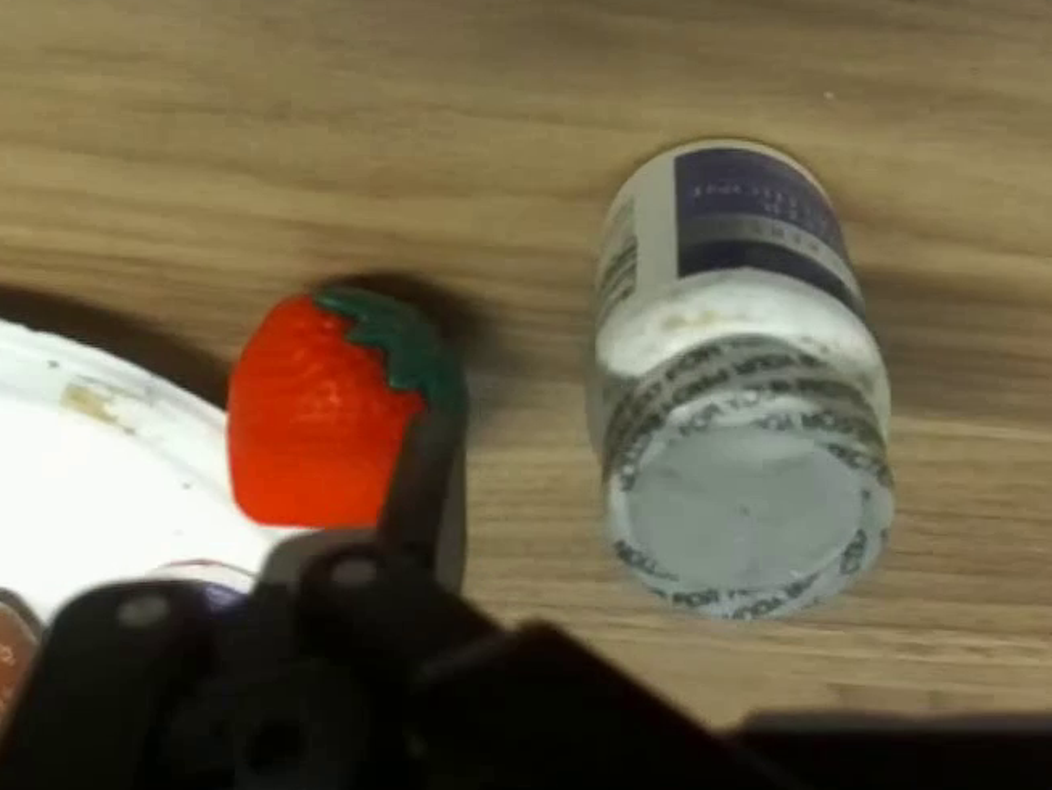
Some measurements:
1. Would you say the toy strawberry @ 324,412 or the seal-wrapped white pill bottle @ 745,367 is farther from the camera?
the toy strawberry
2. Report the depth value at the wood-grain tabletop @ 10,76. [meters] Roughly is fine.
0.23 m
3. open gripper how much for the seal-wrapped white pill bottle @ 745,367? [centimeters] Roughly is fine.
4 cm
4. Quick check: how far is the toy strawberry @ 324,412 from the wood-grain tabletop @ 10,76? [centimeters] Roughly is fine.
9 cm
